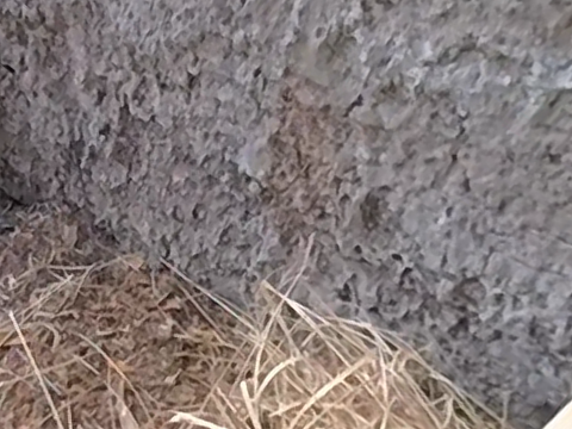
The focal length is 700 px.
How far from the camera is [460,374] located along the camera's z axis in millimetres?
1034

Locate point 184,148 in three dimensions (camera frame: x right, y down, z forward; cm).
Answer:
(-15.8, -10.2, 107.5)

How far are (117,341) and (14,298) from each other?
191 mm

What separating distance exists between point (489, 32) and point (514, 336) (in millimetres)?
385

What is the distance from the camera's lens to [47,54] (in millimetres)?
1089

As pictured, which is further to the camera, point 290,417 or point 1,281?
point 1,281

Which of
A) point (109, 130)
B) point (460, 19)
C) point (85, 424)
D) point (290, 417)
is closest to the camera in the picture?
point (460, 19)

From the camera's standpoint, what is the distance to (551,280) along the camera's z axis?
3.009ft

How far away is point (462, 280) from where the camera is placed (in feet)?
3.146

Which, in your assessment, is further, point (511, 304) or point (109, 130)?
point (109, 130)

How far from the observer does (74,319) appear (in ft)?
3.638

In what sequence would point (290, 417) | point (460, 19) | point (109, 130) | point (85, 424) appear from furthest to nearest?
point (109, 130) → point (85, 424) → point (290, 417) → point (460, 19)

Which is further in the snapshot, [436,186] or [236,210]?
[236,210]

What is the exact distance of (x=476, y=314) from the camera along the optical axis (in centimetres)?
97.5

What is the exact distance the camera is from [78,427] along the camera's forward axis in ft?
3.271

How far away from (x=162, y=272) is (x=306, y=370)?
325mm

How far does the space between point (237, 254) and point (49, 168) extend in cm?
39.2

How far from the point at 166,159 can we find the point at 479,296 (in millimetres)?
484

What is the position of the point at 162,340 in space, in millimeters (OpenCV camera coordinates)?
(-199, 201, 1121)

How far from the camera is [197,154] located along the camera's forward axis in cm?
106.9

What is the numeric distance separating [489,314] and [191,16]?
1.777ft

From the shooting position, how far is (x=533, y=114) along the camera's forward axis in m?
0.820

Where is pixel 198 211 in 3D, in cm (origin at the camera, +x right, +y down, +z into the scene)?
(-14.0, -0.5, 111.2)
